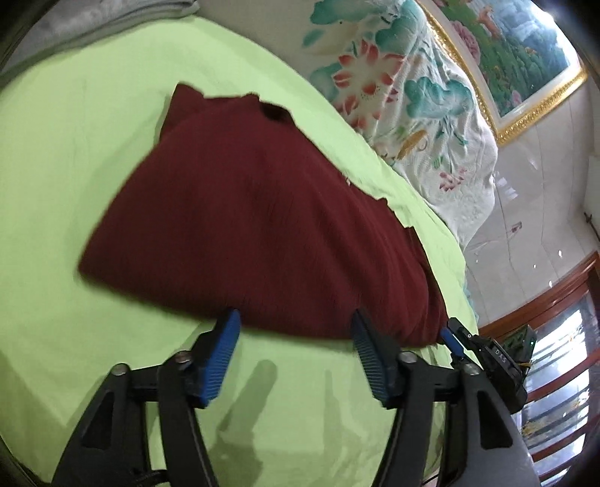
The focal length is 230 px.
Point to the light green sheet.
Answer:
(75, 157)

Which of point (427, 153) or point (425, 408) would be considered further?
point (427, 153)

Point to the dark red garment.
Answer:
(255, 225)

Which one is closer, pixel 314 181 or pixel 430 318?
pixel 314 181

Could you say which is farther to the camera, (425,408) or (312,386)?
(312,386)

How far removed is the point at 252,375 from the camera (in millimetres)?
134

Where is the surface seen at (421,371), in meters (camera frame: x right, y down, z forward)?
(0.044, 0.042, 0.064)

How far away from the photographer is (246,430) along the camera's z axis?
0.110 meters

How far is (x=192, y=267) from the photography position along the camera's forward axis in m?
0.119

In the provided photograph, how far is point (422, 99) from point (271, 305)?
626mm

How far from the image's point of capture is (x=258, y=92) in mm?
286

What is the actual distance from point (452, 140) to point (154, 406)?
85.3cm

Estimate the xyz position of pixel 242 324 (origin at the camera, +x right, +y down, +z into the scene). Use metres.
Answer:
(-0.034, 0.048, 0.143)

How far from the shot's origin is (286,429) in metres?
0.127

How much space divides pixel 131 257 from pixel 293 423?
15.1cm

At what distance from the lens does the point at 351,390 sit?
0.184m

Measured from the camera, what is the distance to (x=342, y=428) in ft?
0.514

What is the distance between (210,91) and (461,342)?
1.476 ft

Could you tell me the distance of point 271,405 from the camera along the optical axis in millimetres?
131
